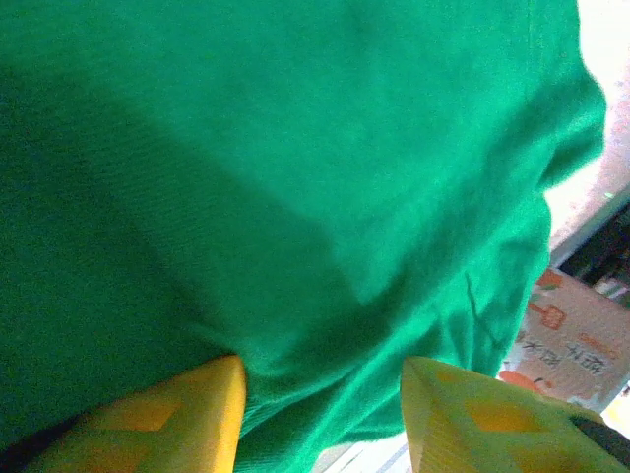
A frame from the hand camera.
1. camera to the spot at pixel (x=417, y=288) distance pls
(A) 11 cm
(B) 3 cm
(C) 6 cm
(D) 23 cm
(A)
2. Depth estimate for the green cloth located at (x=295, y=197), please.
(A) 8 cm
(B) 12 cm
(A)
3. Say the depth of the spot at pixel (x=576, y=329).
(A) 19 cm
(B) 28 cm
(A)
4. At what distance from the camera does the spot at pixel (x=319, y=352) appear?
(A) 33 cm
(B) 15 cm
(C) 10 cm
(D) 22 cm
(C)
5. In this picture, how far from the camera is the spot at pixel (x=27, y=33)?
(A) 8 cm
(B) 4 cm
(B)
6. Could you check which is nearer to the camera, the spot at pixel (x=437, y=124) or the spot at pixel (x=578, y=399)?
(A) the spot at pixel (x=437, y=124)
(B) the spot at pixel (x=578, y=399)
(A)
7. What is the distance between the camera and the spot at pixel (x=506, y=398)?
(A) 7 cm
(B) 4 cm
(A)
